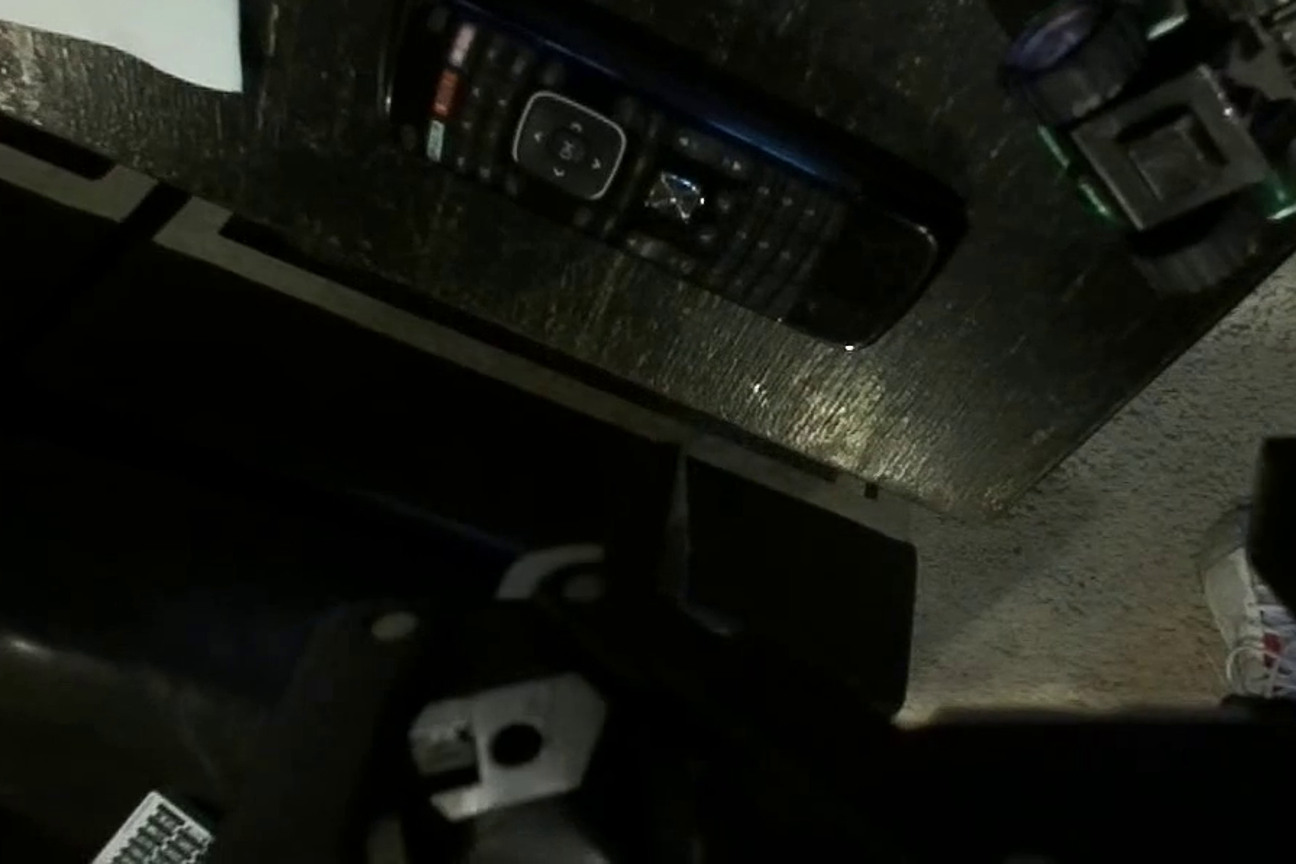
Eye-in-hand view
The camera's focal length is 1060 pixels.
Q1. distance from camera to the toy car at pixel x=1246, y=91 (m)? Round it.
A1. Around 0.21 meters.

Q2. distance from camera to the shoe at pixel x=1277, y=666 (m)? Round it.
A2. Around 0.90 meters.

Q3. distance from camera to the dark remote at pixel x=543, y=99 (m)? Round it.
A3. Around 0.26 meters.

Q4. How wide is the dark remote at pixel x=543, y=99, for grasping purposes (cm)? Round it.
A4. It measures about 5 centimeters.

